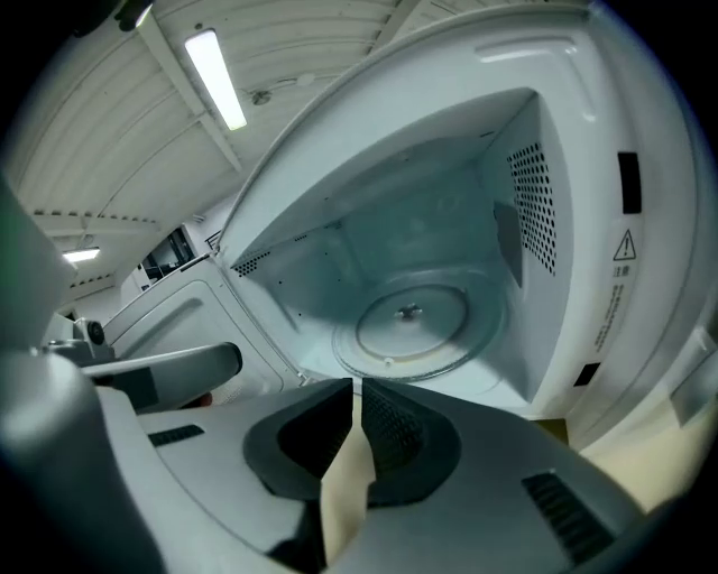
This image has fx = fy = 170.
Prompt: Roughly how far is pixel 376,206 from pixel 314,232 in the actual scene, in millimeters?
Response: Approximately 136 millimeters.

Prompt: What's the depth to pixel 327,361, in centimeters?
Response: Approximately 23.4 centimeters.

